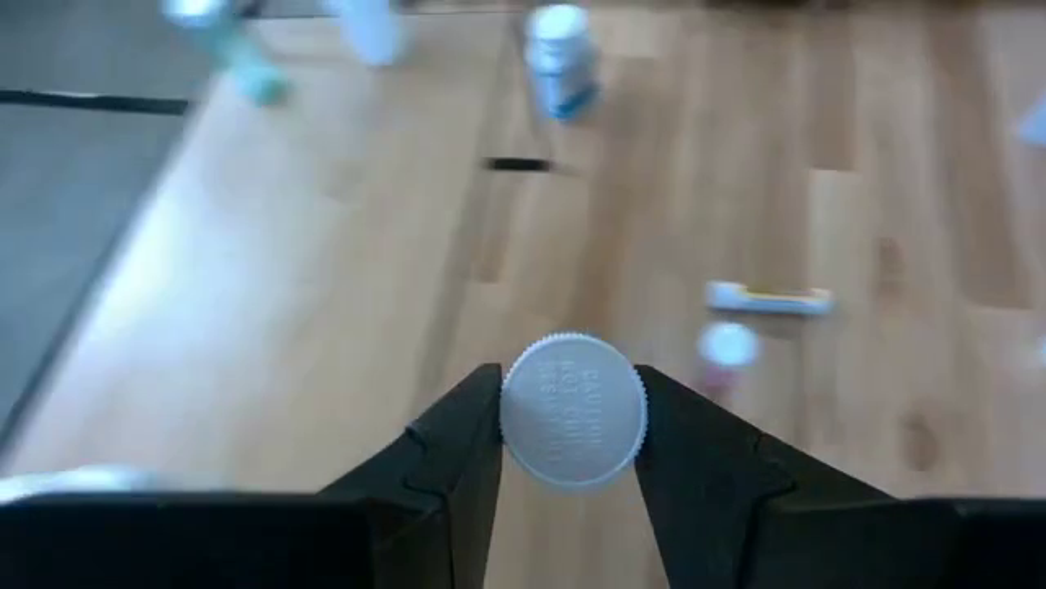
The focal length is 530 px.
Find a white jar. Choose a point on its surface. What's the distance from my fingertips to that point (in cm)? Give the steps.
Where the fingertips would meet: at (575, 391), depth ≈ 11.0 cm
White jar: at (561, 49), depth ≈ 40.6 cm
Ahead = object depth - fingertip depth = 40.6 - 11.0 = 29.6 cm
Right of the fingertips ≈ 1.7 cm
Down from the fingertips ≈ -21.1 cm
Distance = sqrt(ahead^2 + right^2 + down^2) = sqrt(29.6^2 + 1.7^2 + (-21.1)^2) = 36.4 cm
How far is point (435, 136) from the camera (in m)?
0.286
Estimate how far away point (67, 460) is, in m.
0.241
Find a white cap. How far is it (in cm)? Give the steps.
Position in the image: (728, 344)
Edge pixels: (698, 345), (759, 345)
Size in the image = 759 - 698 = 61 px
Actual size ≈ 3.3 cm
Depth = focal length * actual size / size in the image = 530 * 3.3 / 61 = 28.7 cm
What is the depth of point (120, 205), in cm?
170.6
